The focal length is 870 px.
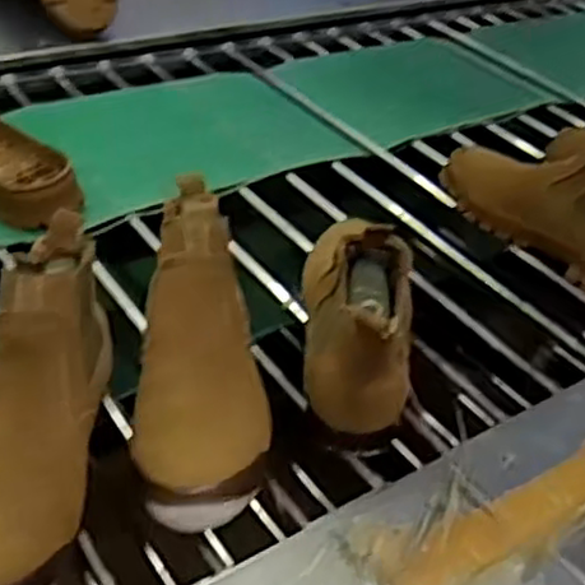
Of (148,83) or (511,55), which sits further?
(511,55)

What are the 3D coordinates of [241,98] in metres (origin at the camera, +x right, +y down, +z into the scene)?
(-0.071, -0.269, 1.190)

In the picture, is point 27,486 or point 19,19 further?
point 19,19

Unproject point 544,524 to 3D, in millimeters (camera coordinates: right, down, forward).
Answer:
(172, 158, 601)

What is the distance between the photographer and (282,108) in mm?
1171

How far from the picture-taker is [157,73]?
4.055ft

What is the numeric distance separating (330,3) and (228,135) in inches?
19.76

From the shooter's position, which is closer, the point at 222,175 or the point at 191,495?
the point at 191,495

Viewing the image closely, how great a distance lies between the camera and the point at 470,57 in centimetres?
143.8

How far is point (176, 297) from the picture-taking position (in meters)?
0.647

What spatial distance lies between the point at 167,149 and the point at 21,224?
0.828 ft

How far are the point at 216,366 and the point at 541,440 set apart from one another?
25.5 centimetres

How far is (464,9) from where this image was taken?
1.589 metres

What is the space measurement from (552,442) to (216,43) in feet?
2.845

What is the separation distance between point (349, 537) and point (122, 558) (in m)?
0.436

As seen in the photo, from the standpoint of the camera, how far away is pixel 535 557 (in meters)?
0.576

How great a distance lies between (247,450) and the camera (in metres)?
0.607

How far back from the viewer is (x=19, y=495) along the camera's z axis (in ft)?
1.760

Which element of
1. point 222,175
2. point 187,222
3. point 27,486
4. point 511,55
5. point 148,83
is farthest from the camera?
point 511,55

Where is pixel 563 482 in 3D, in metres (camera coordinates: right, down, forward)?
(0.198, 0.138, 0.642)

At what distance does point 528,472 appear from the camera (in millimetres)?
654

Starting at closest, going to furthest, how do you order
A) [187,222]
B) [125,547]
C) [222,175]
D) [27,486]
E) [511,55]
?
1. [27,486]
2. [187,222]
3. [125,547]
4. [222,175]
5. [511,55]

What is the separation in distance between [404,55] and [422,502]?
97.6cm
